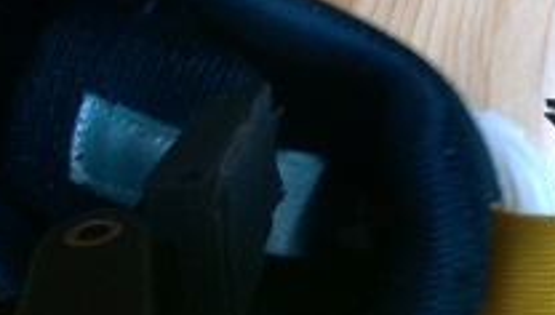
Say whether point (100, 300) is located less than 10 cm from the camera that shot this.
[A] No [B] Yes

B

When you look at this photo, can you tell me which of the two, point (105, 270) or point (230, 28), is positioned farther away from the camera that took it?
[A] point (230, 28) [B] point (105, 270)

A

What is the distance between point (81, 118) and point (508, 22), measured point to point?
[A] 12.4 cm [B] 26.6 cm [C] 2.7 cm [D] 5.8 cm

A

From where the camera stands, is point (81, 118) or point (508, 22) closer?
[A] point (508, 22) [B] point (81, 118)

B

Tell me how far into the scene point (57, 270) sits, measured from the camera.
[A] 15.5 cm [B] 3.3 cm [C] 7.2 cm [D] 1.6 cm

C

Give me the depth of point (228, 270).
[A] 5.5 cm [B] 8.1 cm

B

